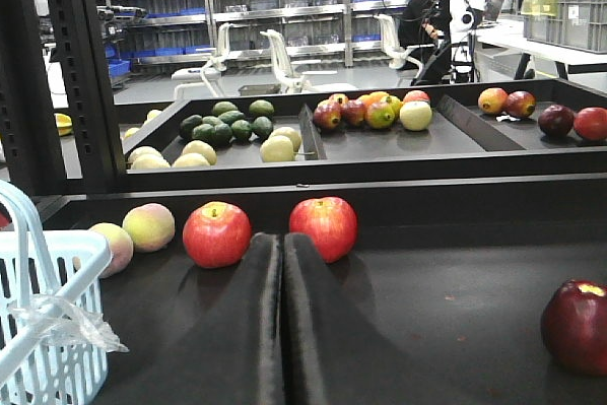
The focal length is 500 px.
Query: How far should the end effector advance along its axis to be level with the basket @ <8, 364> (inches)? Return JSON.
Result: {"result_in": 6.5}
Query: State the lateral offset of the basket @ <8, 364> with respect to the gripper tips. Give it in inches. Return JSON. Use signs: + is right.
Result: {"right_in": -7.1}
